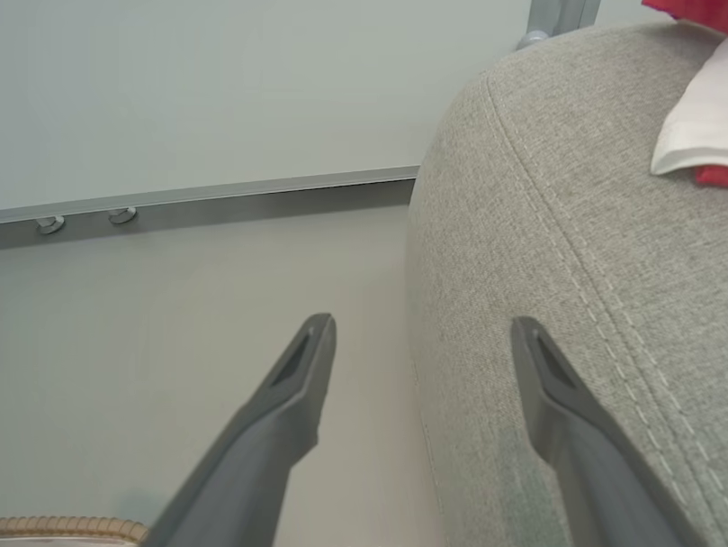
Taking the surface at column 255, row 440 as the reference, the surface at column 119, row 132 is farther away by 456mm.
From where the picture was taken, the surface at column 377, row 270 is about 572mm away.
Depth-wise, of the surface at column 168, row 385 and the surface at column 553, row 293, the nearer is the surface at column 553, row 293.
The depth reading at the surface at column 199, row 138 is 542mm.
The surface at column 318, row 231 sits 632mm from the camera.
